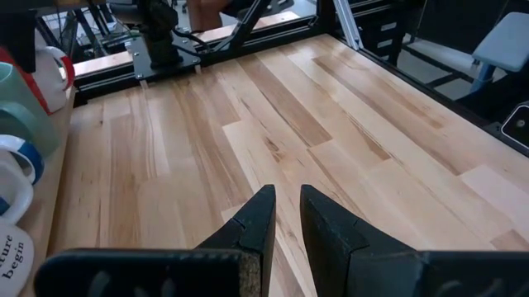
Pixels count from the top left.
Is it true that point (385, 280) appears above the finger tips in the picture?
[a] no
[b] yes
[a]

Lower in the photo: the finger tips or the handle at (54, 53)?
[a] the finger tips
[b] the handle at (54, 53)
[a]

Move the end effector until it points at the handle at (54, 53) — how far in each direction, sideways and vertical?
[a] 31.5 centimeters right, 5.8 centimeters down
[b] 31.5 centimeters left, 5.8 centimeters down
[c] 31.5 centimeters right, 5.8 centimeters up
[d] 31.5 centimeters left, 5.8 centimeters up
[d]

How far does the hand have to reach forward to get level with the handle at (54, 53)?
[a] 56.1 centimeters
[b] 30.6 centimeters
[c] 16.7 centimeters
[b]

